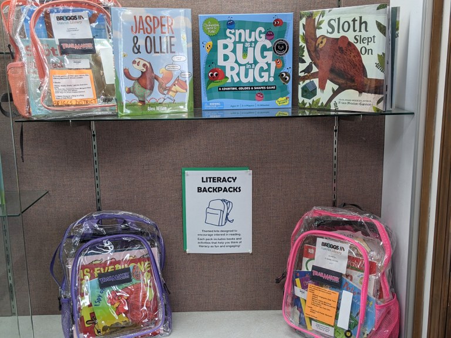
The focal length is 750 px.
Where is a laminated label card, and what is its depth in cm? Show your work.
Position in the image: (217, 210)
Edge pixels: (215, 168), (219, 253)
Apparent size = sqrt((219 - 215)**2 + (253 - 168)**2) = 85 px
Physical size ~ 26.9 cm
Depth = focal length * physical size / apparent size = 750 * 26.9 / 85 = 237.4 cm
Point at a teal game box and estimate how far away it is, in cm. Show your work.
Position in the image: (246, 60)
Edge pixels: (238, 108), (254, 14)
Apparent size = sqrt((254 - 238)**2 + (108 - 14)**2) = 95 px
Physical size ~ 27.7 cm
Depth = focal length * physical size / apparent size = 750 * 27.7 / 95 = 218.7 cm
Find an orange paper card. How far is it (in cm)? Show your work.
Position in the image: (72, 87)
Edge pixels: (50, 83), (95, 91)
Apparent size = sqrt((95 - 50)**2 + (91 - 83)**2) = 46 px
Physical size ~ 12.9 cm
Depth = focal length * physical size / apparent size = 750 * 12.9 / 46 = 210.3 cm
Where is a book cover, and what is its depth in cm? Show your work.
Position in the image: (152, 60)
Edge pixels: (148, 8), (157, 112)
Apparent size = sqrt((157 - 148)**2 + (112 - 8)**2) = 104 px
Physical size ~ 29.5 cm
Depth = focal length * physical size / apparent size = 750 * 29.5 / 104 = 212.7 cm
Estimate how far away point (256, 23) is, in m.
2.156
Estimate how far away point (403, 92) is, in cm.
214.9
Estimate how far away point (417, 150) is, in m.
2.055
